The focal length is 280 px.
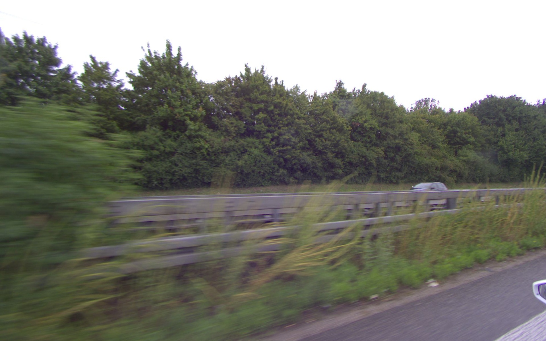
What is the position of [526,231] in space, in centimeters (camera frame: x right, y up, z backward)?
(608, -136, -677)

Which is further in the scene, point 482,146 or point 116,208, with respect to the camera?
point 482,146

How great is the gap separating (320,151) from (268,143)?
8019 millimetres

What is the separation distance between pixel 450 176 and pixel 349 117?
1940cm

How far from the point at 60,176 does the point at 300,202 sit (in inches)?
113

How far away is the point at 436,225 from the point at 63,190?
5956 mm

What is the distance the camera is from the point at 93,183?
313 cm

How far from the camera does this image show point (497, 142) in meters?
57.4

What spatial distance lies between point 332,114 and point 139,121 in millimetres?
21911

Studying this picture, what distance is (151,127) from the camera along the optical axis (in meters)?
24.0

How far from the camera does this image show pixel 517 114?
2406 inches

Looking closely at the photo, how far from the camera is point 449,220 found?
5287 millimetres

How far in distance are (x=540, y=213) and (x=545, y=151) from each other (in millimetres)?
77578

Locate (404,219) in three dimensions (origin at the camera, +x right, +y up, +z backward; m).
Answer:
(2.17, -0.76, -4.70)

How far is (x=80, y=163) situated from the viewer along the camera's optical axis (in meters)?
2.88

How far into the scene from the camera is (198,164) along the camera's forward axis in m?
26.2

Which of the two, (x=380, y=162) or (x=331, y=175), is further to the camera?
(x=380, y=162)

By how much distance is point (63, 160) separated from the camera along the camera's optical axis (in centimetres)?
285

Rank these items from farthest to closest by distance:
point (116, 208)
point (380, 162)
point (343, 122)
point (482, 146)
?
point (482, 146)
point (380, 162)
point (343, 122)
point (116, 208)

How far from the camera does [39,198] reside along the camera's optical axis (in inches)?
97.7

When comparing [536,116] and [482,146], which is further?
[536,116]

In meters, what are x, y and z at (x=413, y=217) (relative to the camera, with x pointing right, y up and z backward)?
(2.39, -0.75, -4.86)

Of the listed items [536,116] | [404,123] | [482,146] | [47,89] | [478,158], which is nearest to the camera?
[47,89]
